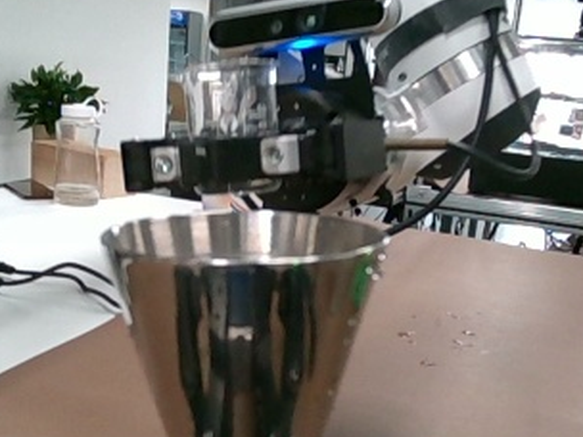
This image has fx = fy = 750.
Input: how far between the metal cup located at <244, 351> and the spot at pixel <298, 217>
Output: around 4.1 cm
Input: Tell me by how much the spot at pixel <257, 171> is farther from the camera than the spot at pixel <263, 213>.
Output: around 20.0 cm
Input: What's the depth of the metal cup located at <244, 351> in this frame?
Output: around 10.3 cm
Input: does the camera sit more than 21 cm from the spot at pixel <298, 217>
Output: no
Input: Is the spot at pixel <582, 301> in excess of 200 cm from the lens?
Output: no
